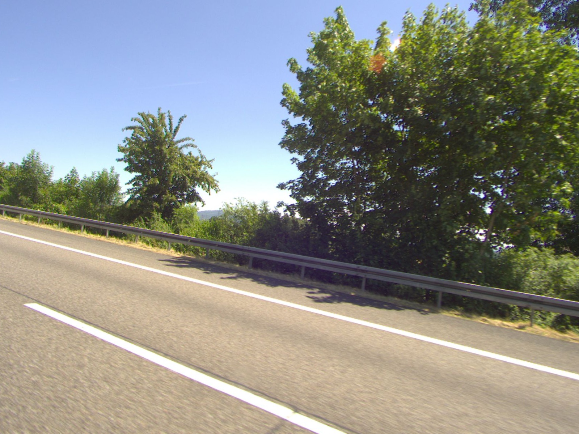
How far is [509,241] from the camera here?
1283 cm

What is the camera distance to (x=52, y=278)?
657 centimetres

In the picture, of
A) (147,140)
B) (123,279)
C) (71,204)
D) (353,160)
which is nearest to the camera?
(123,279)

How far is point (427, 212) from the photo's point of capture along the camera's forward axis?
39.3 feet

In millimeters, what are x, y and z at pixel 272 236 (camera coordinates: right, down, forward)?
(-710, 791, 14808)

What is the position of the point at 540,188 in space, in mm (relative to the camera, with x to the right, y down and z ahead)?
(7637, -827, 11255)

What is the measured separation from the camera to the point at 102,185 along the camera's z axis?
20.6 meters

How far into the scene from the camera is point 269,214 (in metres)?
16.6

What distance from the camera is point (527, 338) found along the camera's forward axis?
23.8 feet

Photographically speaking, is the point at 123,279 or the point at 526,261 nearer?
the point at 123,279

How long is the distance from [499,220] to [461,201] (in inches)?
57.0

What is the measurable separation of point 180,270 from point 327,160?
7352 millimetres

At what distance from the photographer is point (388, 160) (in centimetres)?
1476

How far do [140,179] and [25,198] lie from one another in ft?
36.8

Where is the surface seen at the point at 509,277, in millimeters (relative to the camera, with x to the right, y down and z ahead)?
(6319, 1671, 10531)

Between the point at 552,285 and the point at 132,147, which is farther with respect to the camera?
the point at 132,147

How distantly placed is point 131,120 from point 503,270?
17375 millimetres

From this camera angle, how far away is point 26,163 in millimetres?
24455

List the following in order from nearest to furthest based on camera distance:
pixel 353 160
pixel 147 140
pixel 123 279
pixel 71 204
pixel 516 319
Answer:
pixel 123 279, pixel 516 319, pixel 353 160, pixel 147 140, pixel 71 204

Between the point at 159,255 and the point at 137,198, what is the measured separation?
8436 mm

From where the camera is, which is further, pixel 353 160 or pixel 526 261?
pixel 353 160

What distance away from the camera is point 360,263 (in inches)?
491

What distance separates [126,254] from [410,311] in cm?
900
